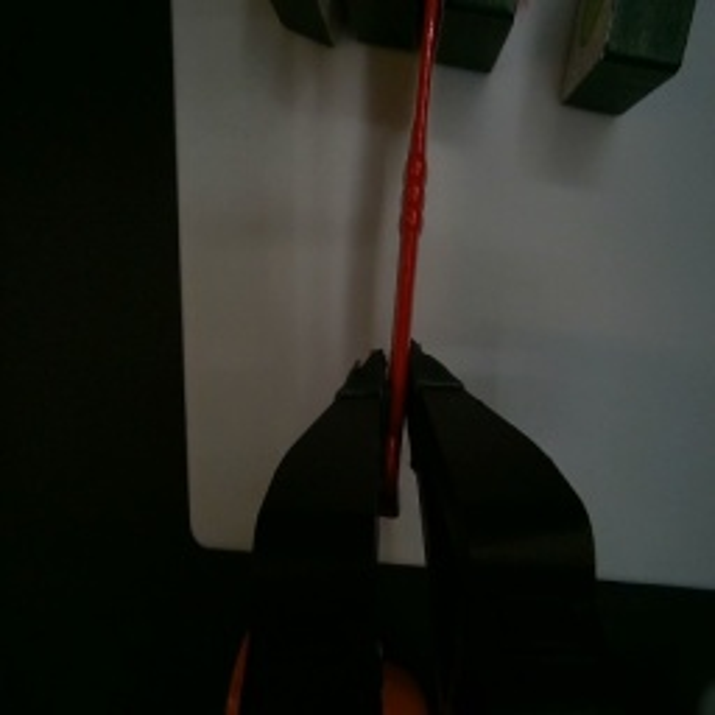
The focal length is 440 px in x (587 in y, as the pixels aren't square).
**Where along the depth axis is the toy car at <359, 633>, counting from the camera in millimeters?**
No toy car visible.

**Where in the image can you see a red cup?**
Not in the image.

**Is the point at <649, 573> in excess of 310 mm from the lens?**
No.

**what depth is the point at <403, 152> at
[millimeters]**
Approximately 151 mm.

